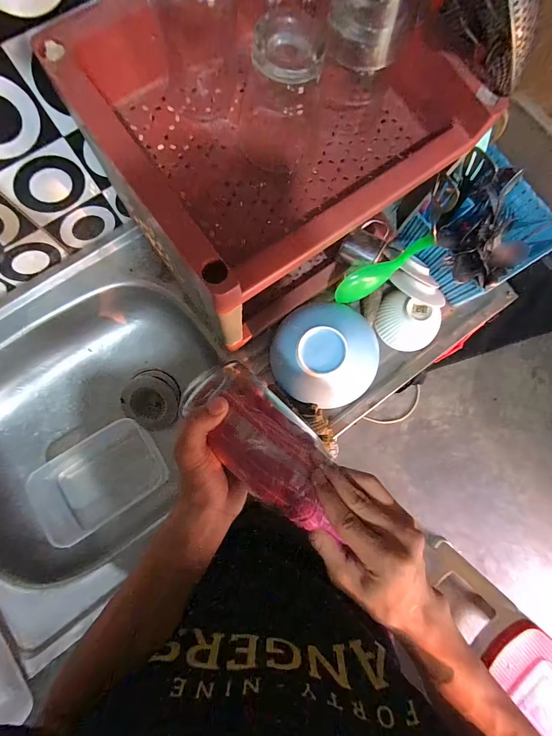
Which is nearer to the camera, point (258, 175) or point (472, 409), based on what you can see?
point (258, 175)

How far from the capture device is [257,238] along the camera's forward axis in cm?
36.3

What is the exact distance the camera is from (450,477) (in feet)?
4.479

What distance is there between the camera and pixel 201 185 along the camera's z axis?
0.363m

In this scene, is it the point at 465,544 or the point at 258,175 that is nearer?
the point at 258,175

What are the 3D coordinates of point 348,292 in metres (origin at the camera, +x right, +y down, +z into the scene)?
(0.114, -0.117, 0.516)

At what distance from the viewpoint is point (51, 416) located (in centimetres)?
62.7

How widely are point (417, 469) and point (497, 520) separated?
0.389 meters

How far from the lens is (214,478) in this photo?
274mm

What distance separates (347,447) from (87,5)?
1.360m

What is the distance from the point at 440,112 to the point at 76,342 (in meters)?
0.648

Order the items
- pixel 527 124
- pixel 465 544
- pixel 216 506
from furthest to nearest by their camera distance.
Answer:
pixel 465 544 > pixel 527 124 > pixel 216 506

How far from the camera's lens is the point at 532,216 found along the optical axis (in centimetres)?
45.8

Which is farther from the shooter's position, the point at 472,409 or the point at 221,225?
the point at 472,409

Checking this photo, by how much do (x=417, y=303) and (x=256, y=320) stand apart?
25.9 cm

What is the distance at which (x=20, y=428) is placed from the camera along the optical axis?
0.609 m

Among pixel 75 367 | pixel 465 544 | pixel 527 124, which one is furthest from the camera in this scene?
pixel 465 544

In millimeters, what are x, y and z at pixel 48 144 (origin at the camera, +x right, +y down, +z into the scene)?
(-264, -259, 384)

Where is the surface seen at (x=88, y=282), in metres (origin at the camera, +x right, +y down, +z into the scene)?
(-0.315, -0.144, 0.559)

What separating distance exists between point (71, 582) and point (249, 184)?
24.68 inches

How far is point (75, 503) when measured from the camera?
59.8cm

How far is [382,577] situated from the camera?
0.231 metres

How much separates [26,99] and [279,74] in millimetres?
258
